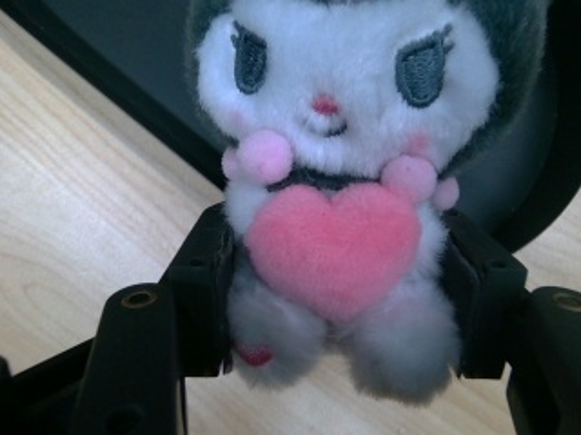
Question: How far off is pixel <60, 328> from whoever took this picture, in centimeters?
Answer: 17.7 centimeters

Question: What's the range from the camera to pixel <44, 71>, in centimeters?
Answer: 17.4 centimeters

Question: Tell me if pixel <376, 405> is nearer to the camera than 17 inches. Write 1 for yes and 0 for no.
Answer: 1

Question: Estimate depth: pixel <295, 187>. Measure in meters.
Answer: 0.066 meters

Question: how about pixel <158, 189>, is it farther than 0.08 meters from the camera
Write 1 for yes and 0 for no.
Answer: 1

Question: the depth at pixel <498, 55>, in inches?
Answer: 2.3 inches

